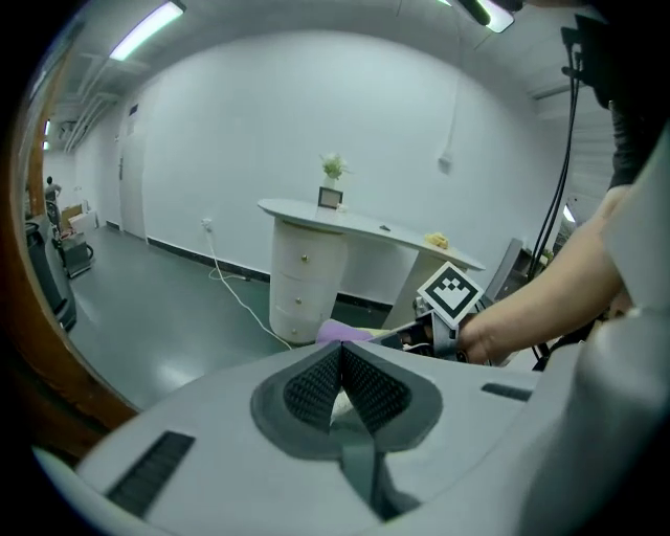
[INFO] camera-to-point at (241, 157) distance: 94.5 cm
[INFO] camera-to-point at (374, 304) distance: 134.6 cm
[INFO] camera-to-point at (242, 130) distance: 85.8 cm
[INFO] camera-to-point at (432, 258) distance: 72.2 cm
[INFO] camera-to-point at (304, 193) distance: 104.2 cm
